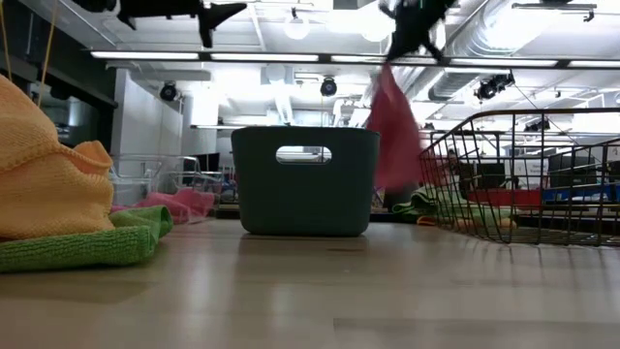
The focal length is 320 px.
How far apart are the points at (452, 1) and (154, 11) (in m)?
0.545
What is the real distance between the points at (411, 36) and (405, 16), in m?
0.051
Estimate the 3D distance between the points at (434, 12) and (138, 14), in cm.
54.2
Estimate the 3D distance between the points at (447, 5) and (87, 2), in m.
0.623
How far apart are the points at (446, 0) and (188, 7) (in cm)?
47.2
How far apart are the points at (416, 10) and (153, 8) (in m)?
0.484
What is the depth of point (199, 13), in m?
0.593
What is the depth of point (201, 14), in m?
0.592
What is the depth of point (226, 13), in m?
0.589
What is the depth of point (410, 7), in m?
0.643
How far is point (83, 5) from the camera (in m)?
0.512
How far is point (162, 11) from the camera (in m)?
0.556
